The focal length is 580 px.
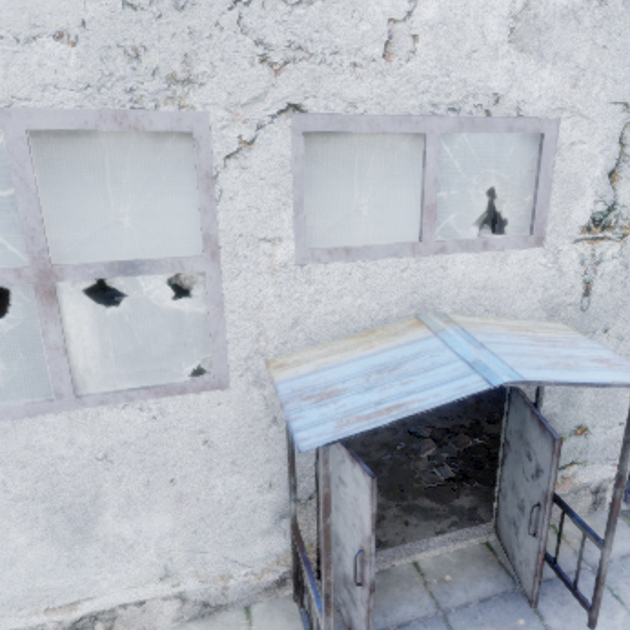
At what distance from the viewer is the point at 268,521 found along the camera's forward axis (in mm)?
6347

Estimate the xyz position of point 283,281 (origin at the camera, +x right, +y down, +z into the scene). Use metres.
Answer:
(-0.26, -0.31, 5.44)

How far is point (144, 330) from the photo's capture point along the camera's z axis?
1238cm

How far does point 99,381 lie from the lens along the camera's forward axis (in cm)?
1168

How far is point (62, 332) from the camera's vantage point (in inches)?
206

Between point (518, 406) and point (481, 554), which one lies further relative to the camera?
point (481, 554)

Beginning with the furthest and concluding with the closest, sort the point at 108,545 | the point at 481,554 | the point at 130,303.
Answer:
the point at 130,303 → the point at 481,554 → the point at 108,545

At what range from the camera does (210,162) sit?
4971 mm

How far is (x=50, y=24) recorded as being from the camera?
4.38 meters

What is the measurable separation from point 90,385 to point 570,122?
374 inches

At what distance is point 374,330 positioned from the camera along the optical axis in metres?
5.71

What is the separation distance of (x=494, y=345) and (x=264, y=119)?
280cm

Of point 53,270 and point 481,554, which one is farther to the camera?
point 481,554

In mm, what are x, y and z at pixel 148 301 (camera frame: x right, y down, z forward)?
(-3151, -274, 11996)

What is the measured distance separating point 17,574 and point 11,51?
4515 mm

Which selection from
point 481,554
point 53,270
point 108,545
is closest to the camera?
point 53,270

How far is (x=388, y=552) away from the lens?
712 centimetres

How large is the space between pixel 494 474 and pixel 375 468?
176 cm

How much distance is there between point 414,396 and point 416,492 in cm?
412

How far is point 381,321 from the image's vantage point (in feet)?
19.1

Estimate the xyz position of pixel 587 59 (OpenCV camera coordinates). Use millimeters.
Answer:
(2670, -2504, 5331)

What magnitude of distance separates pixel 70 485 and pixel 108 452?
44 centimetres

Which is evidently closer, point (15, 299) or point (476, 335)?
point (476, 335)
